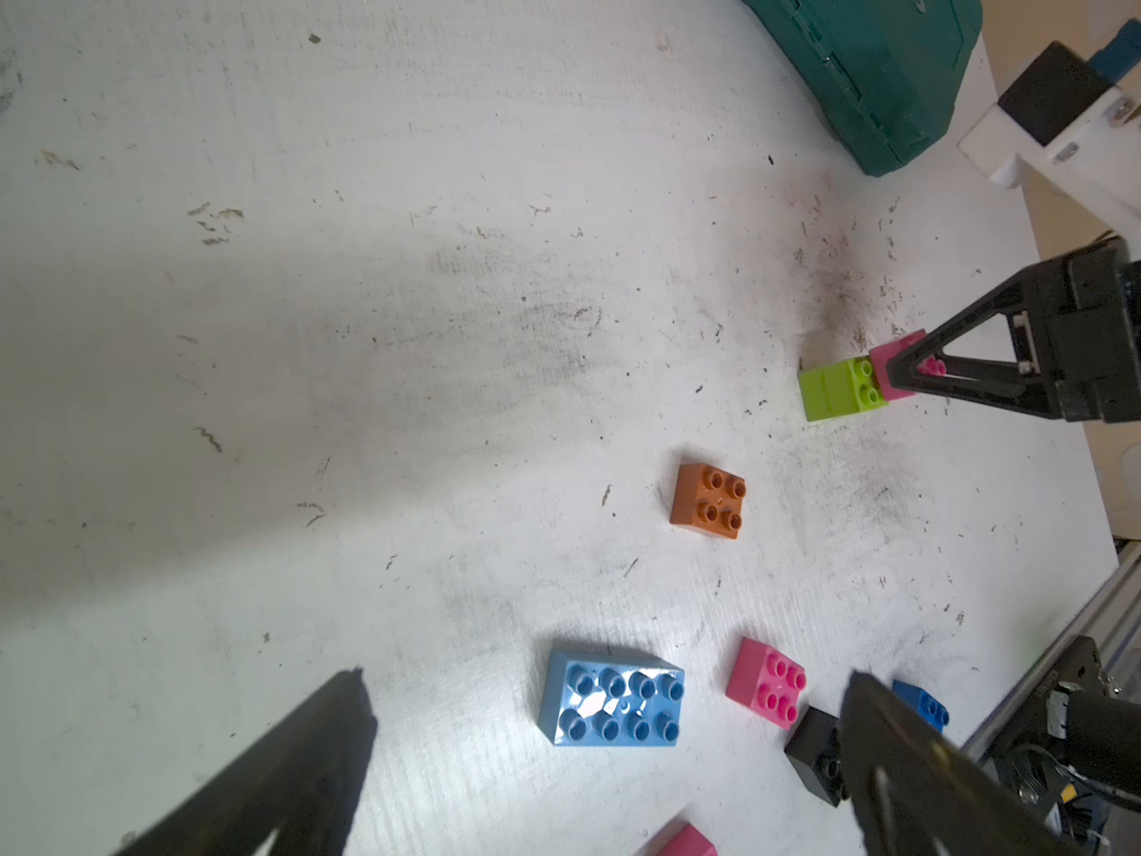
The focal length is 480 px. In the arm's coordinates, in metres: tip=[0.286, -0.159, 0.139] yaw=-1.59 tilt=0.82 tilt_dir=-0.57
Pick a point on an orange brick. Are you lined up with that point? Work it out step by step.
Orange brick: pixel (709, 491)
Spot straight below the gripper: (460, 612)
Offset right in the image ≈ 0.120 m
Offset up in the image ≈ 0.049 m
Image right, in the arm's axes = (cos(yaw), sin(yaw)) = (cos(-1.59), sin(-1.59)) = (-0.019, -1.000)
Image up, in the arm's axes = (-sin(yaw), cos(yaw)) = (1.000, -0.019)
Move = offset right × image right + offset up × image up = 0.120 × (-0.019, -1.000) + 0.049 × (1.000, -0.019) = (0.047, -0.121) m
Goal = tip + move = (0.286, -0.159) + (0.047, -0.121) = (0.333, -0.280) m
Distance to move = √(0.047² + (-0.121)²) = 0.130 m
Lined up (within 0.02 m)? 0.130 ≥ 0.02, so no
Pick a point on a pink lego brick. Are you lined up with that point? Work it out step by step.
Pink lego brick: pixel (766, 685)
Spot straight below the gripper: (460, 612)
Offset right in the image ≈ 0.158 m
Offset up in the image ≈ -0.045 m
Image right, in the arm's axes = (cos(yaw), sin(yaw)) = (cos(-1.59), sin(-1.59)) = (-0.019, -1.000)
Image up, in the arm's axes = (-sin(yaw), cos(yaw)) = (1.000, -0.019)
Move = offset right × image right + offset up × image up = 0.158 × (-0.019, -1.000) + (-0.045) × (1.000, -0.019) = (-0.048, -0.157) m
Goal = tip + move = (0.286, -0.159) + (-0.048, -0.157) = (0.238, -0.316) m
Distance to move = √((-0.048)² + (-0.157)²) = 0.164 m
Lined up (within 0.02 m)? 0.164 ≥ 0.02, so no
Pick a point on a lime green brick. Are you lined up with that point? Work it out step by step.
Lime green brick: pixel (838, 387)
Spot straight below the gripper: (460, 612)
Offset right in the image ≈ 0.224 m
Offset up in the image ≈ 0.114 m
Image right, in the arm's axes = (cos(yaw), sin(yaw)) = (cos(-1.59), sin(-1.59)) = (-0.019, -1.000)
Image up, in the arm's axes = (-sin(yaw), cos(yaw)) = (1.000, -0.019)
Move = offset right × image right + offset up × image up = 0.224 × (-0.019, -1.000) + 0.114 × (1.000, -0.019) = (0.110, -0.226) m
Goal = tip + move = (0.286, -0.159) + (0.110, -0.226) = (0.396, -0.385) m
Distance to move = √(0.110² + (-0.226)²) = 0.251 m
Lined up (within 0.02 m)? 0.251 ≥ 0.02, so no
